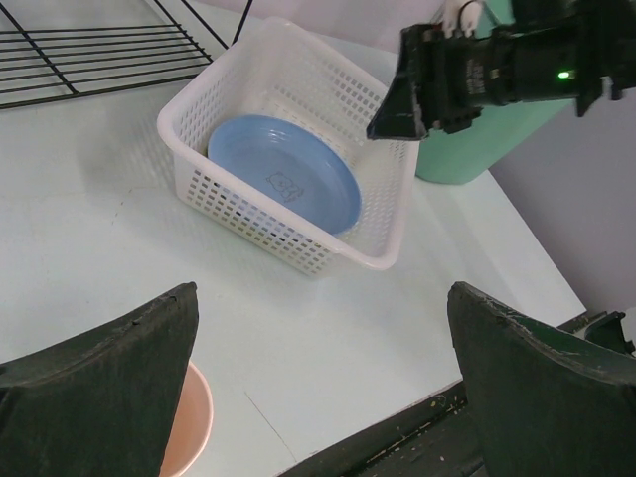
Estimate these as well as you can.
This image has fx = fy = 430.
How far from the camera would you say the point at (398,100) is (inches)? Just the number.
16.5
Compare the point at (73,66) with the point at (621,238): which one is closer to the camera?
point at (73,66)
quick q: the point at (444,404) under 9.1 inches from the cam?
No.
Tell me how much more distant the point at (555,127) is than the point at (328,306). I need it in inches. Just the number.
13.8
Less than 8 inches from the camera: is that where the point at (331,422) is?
No.
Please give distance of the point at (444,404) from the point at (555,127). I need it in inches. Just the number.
24.9
